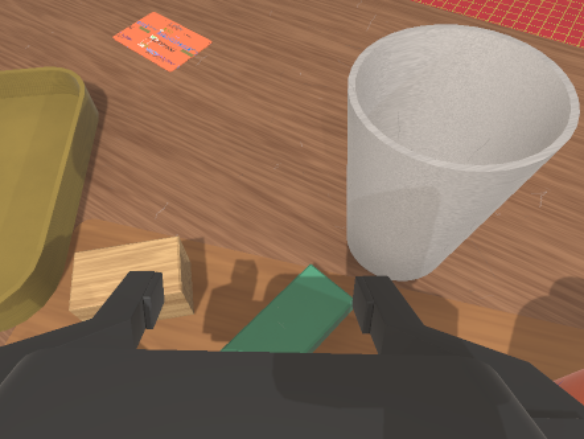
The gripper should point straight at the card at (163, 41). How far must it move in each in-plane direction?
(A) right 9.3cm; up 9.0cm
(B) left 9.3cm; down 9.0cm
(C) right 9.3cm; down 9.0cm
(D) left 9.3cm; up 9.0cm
(D)
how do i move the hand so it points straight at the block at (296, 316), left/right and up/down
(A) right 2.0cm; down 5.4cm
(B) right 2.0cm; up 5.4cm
(A)
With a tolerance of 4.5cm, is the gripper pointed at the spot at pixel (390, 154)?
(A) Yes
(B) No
(B)
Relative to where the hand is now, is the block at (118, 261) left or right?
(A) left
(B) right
(A)
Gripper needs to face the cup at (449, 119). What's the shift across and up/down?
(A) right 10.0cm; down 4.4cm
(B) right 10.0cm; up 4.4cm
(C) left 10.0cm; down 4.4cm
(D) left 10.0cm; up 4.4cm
(B)
